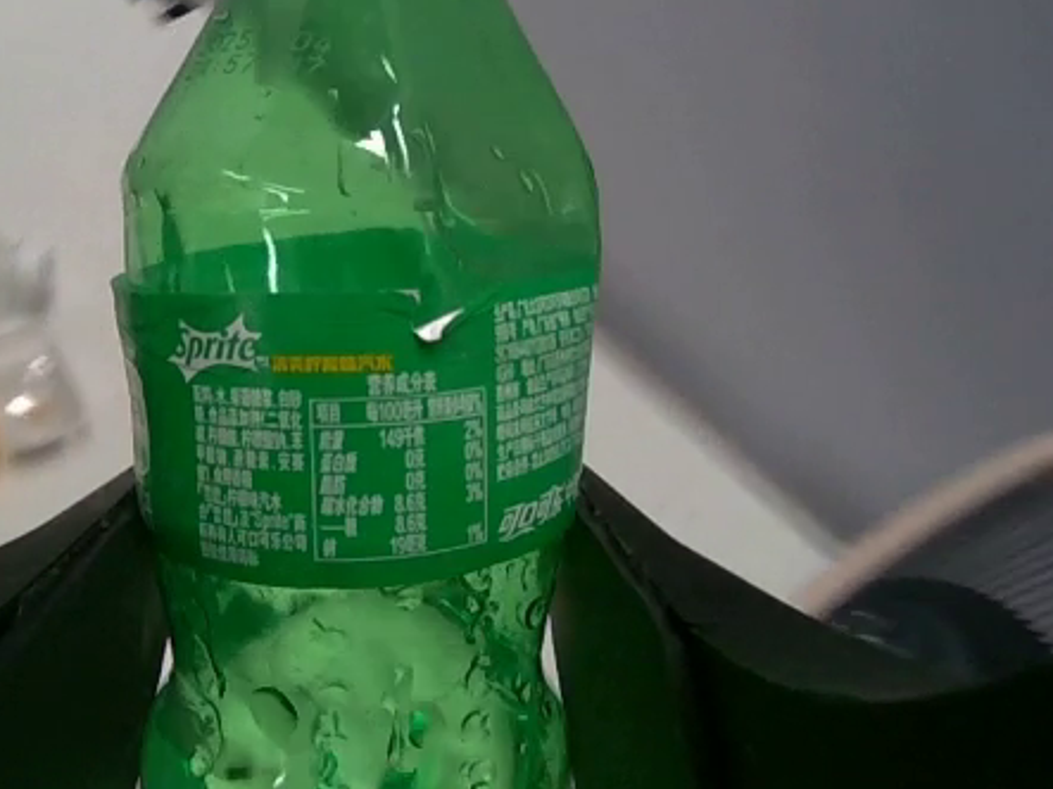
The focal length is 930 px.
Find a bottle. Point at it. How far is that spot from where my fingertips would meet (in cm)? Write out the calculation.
Where the fingertips would meet: pixel (365, 476), depth ≈ 14.9 cm
Bottle: pixel (360, 286), depth ≈ 9.3 cm
Forward = object depth - fingertip depth = 9.3 - 14.9 = -5.6 cm
Right of the fingertips ≈ 0.2 cm
Down from the fingertips ≈ -2.5 cm
Total distance = √(forward² + right² + down²) = √((-5.6)² + 0.2² + (-2.5)²) = 6.1 cm
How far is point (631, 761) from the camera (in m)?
0.097
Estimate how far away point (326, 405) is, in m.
0.095
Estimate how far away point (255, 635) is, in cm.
10.5
